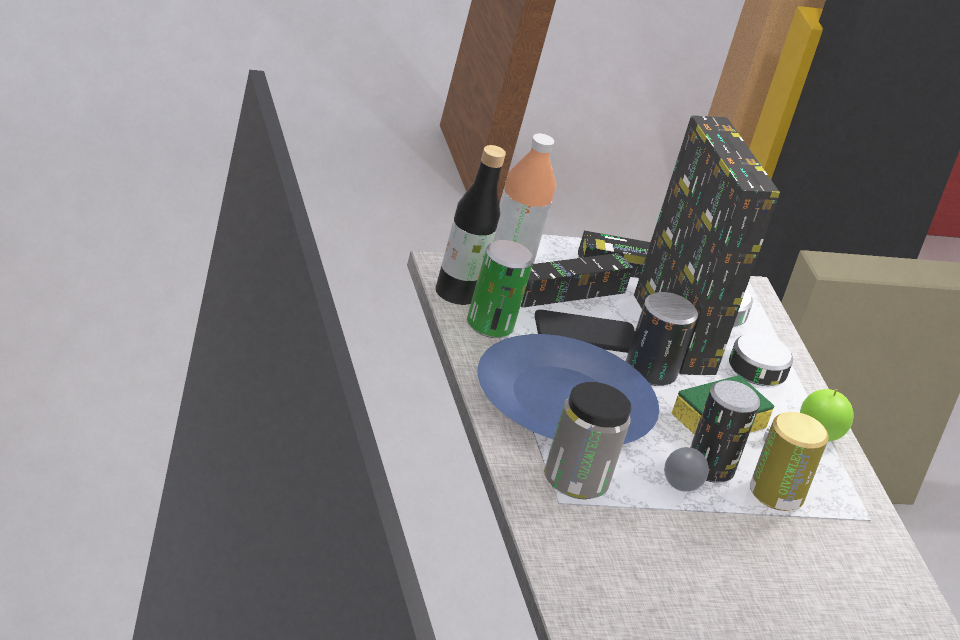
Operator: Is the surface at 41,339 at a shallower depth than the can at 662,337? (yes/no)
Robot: no
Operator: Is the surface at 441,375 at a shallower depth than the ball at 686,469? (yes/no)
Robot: no
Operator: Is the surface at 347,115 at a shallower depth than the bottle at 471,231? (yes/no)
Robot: no
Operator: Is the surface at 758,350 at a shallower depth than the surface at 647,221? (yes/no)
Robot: yes
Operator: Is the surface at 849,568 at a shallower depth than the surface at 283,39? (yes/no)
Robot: yes
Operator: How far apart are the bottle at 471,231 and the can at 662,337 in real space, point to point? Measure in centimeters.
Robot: roughly 30 cm
